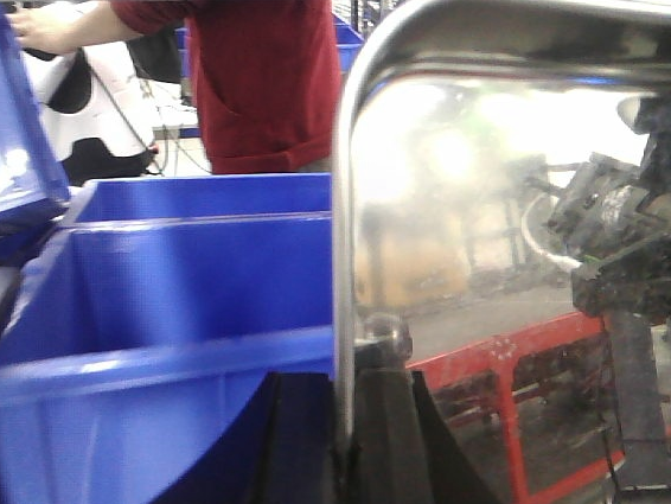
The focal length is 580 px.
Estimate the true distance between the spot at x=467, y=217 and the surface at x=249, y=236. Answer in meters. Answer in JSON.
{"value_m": 0.554}
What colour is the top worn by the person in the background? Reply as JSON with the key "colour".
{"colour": "dark red"}
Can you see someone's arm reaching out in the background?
Yes, at the upper left.
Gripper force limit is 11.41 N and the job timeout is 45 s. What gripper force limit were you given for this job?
The gripper force limit is 11.41 N.
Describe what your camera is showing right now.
A large blue plastic container stands open on the left with a person behind it, while a rounded grey rim and a cloudy see-through surface fill much of the right side.
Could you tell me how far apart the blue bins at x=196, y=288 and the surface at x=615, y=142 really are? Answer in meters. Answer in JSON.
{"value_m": 0.577}
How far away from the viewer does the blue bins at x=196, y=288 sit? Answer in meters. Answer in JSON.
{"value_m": 0.703}
